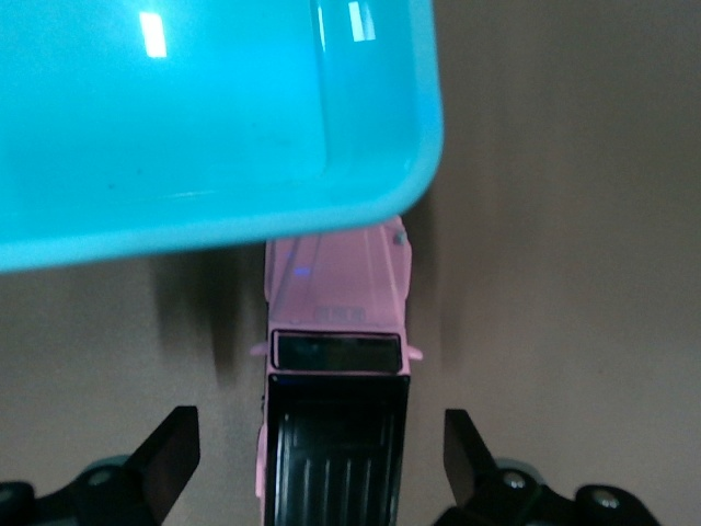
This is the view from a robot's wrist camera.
Between the pink jeep toy near 336,351 and the turquoise plastic bin near 169,125, the end effector is closest to the pink jeep toy.
